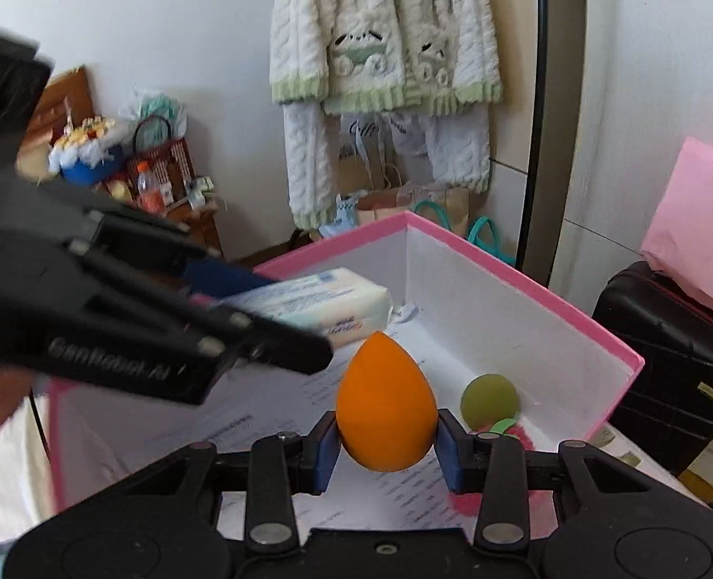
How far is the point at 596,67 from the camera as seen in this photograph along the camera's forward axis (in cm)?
60.7

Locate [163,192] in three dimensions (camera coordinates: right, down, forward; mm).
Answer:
(-569, -295, 1034)

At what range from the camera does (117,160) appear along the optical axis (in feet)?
3.327

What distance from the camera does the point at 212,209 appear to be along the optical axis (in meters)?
1.048

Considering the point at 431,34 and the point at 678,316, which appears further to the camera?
the point at 431,34

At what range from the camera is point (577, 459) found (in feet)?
0.241

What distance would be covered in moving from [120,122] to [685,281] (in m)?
1.469

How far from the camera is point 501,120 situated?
38.70 inches

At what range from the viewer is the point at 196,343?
98 millimetres

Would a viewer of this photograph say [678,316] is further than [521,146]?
No

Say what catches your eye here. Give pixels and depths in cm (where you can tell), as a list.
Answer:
- orange sponge egg (386, 404): 12.1 cm
- pink-green soft toy (504, 428)
- green ball (489, 399): 23.9 cm

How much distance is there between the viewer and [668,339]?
51.1cm

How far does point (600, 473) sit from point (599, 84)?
2.799ft

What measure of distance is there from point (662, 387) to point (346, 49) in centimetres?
92.0

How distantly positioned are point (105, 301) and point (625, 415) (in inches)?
33.00

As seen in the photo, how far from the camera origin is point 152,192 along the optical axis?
0.994 m

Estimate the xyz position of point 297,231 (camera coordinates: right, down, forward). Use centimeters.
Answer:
(-24.9, -24.6, 163.8)

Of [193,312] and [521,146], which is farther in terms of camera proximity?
[521,146]
